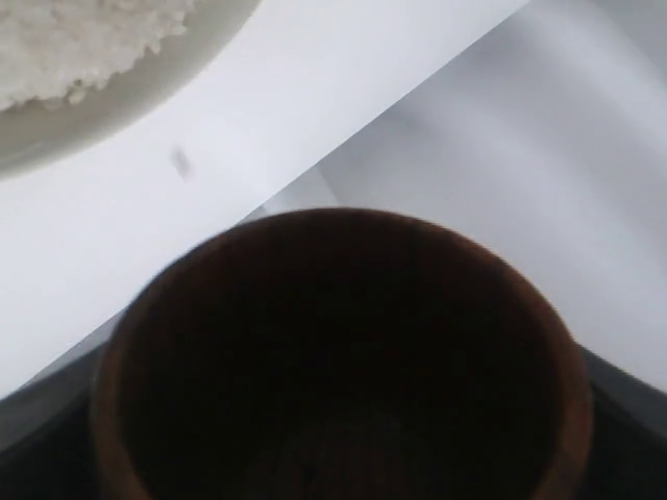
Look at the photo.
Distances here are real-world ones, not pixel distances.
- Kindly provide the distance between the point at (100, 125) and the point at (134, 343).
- approximately 2.7 inches
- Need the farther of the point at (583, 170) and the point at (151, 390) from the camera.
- the point at (583, 170)
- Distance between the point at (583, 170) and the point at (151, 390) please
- approximately 21.6 inches
